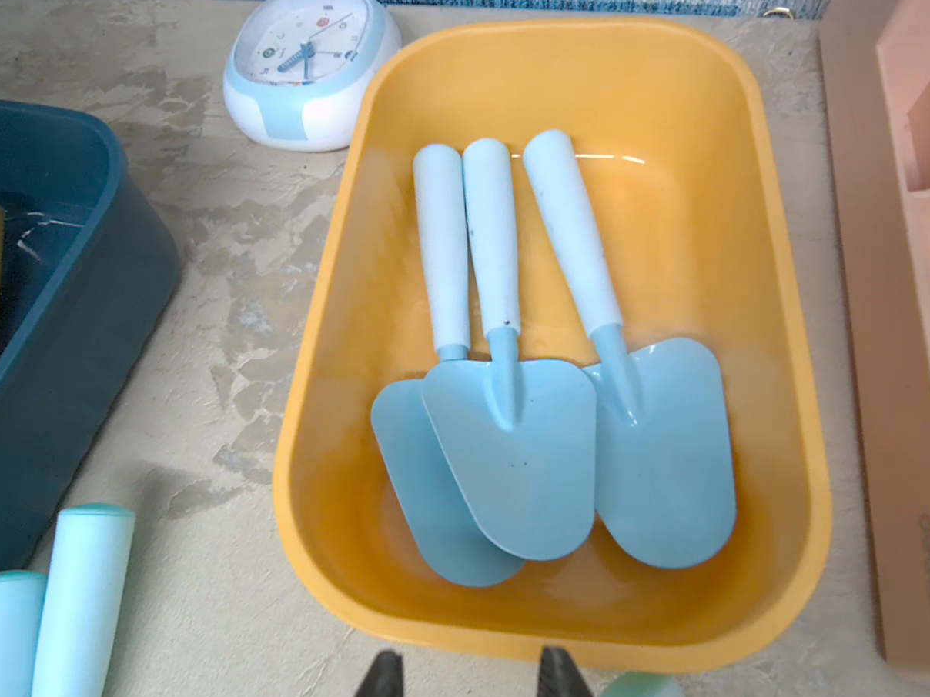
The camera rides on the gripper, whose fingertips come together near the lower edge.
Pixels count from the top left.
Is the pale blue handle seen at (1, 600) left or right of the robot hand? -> left
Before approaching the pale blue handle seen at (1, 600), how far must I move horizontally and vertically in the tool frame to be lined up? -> 17.6 cm to the left, then 6.2 cm down
